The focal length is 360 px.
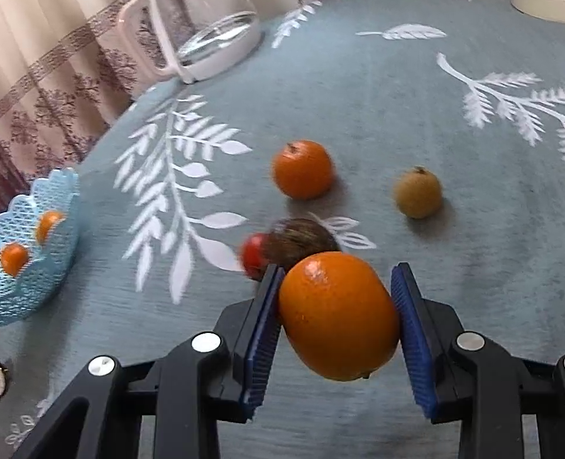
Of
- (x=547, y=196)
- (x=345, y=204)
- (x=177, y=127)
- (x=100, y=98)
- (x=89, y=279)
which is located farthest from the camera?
(x=100, y=98)

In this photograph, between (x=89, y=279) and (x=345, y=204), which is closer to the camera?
(x=345, y=204)

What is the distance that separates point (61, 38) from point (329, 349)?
91.2 centimetres

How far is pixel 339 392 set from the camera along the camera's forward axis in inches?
6.05

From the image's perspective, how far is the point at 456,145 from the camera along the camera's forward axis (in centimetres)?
21.3

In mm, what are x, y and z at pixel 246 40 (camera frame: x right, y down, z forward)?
(-61, -273, 476)

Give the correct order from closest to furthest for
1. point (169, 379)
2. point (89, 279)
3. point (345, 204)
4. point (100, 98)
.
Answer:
point (169, 379), point (345, 204), point (89, 279), point (100, 98)

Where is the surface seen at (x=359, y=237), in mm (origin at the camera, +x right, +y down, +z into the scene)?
(44, 5, 205)

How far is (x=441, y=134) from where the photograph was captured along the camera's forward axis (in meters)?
0.224

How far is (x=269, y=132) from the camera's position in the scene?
1.033ft

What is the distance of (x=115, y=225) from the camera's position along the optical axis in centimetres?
33.4

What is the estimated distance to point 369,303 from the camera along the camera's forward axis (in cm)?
9.7

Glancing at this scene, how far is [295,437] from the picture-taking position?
14.7 centimetres

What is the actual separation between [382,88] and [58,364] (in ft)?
1.186

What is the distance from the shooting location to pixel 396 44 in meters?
0.323

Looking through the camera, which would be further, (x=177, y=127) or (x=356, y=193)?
(x=177, y=127)

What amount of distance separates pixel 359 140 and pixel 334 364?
19.6 centimetres

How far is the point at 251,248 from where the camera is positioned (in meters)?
0.203

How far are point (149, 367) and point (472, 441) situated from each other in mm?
73

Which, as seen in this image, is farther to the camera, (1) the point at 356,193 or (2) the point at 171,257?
(2) the point at 171,257

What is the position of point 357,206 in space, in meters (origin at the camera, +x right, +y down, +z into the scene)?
(0.047, -0.014, 0.221)

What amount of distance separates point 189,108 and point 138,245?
0.689ft

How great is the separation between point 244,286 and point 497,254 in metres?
0.145
